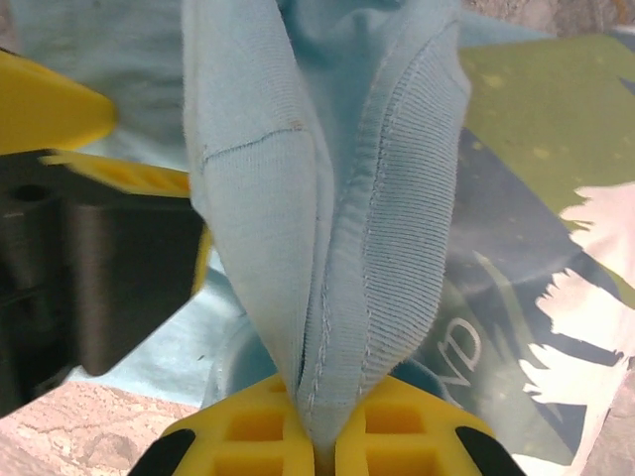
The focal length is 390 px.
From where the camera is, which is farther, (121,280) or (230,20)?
(121,280)

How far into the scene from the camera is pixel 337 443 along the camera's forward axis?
0.199 ft

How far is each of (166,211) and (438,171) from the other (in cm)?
6.3

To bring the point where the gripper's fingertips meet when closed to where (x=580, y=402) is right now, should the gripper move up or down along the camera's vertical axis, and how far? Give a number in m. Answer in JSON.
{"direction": "down", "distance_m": 0.027}

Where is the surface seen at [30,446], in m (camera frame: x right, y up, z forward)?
(-0.177, -0.128, 0.235)

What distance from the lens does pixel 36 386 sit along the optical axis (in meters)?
0.098

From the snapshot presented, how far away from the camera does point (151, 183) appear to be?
10.5cm

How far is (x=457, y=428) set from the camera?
0.063 meters

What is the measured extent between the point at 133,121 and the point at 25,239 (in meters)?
0.112

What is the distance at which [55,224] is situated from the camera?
0.078 metres

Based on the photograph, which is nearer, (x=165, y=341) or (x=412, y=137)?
(x=412, y=137)

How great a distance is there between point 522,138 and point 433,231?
107mm

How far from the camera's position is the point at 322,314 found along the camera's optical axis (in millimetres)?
66

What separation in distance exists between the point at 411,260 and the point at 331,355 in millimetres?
22

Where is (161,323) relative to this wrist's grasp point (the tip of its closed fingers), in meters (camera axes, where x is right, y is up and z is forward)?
(-0.049, 0.009, 0.025)

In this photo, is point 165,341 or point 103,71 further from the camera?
point 165,341

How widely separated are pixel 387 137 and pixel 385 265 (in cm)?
2.4

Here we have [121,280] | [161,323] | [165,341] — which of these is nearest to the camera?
[121,280]

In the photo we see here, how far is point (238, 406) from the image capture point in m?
0.073

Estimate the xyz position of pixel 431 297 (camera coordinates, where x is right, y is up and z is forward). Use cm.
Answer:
(2.0, -1.1, 7.1)

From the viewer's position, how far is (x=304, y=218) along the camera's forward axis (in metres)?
0.068

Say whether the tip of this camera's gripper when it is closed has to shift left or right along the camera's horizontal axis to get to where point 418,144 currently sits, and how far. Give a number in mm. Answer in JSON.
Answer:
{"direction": "right", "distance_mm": 18}

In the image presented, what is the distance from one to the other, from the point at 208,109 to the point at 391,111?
3.4cm

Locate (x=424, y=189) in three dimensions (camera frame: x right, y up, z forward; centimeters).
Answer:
(2.0, 0.9, 7.3)

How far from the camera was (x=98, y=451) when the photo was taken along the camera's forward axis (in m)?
0.236

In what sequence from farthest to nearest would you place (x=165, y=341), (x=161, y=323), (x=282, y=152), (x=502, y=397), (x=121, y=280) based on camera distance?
1. (x=165, y=341)
2. (x=502, y=397)
3. (x=161, y=323)
4. (x=121, y=280)
5. (x=282, y=152)

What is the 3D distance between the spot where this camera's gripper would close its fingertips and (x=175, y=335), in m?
0.135
